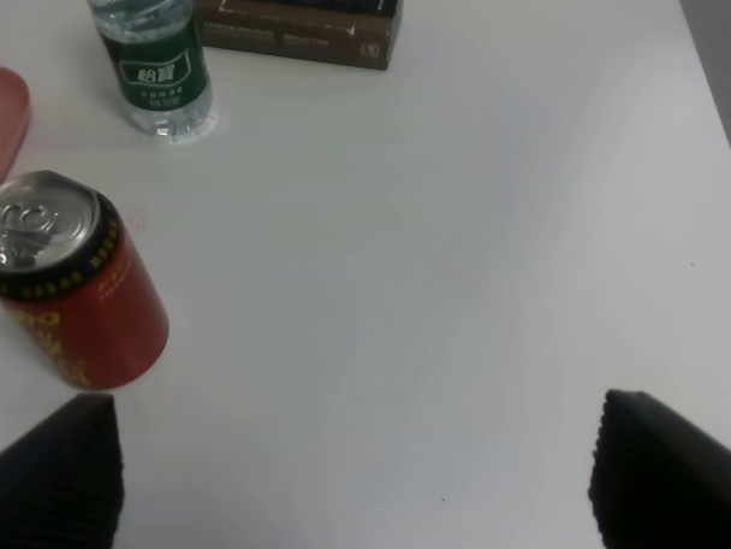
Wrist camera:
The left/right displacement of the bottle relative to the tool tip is 4.7 inches to the left.
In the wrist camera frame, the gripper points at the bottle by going up.
